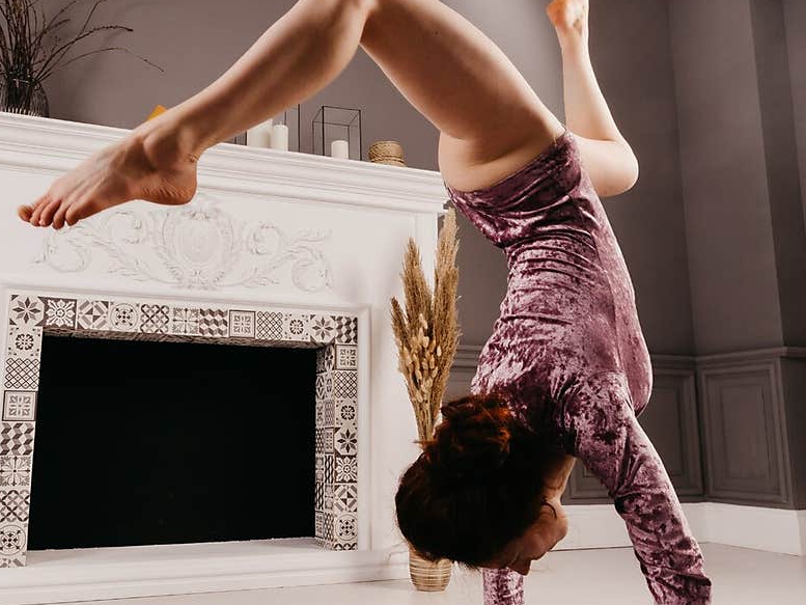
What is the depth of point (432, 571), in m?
3.209
